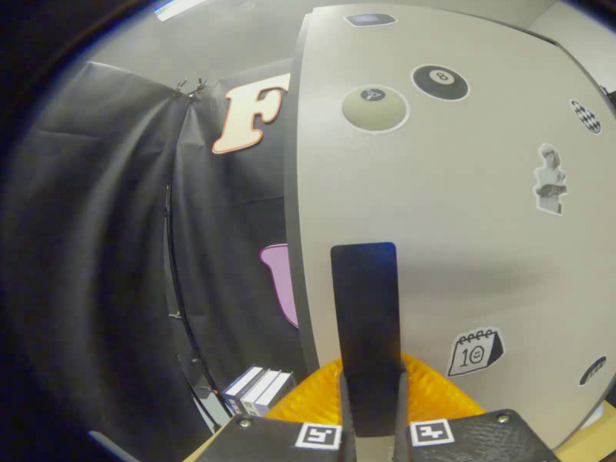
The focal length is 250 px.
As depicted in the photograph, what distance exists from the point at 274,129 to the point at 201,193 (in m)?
0.314

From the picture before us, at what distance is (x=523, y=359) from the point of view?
124 mm

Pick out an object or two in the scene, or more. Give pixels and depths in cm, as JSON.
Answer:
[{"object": "flat black vertical handle", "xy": [365, 318], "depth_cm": 12.4}, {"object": "pale grey cabinet door", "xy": [477, 225], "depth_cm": 14.2}]

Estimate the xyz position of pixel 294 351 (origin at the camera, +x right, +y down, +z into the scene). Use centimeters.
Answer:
(-5.8, 38.3, 64.3)

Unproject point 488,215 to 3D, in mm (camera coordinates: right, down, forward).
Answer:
(121, -16, 141)

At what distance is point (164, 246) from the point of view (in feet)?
2.469

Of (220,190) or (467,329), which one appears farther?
(220,190)

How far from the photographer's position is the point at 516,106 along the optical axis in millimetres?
138

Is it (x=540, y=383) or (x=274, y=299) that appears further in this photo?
(x=274, y=299)

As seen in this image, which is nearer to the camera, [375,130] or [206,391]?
[375,130]

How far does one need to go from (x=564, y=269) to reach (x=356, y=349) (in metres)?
0.183

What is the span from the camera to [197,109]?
0.822 m

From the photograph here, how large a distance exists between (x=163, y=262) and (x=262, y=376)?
0.510 m

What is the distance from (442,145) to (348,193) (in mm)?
79

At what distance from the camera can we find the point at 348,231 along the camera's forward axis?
158 millimetres

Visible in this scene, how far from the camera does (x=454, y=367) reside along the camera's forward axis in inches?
5.38

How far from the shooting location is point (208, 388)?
720 millimetres

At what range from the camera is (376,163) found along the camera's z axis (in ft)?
0.522
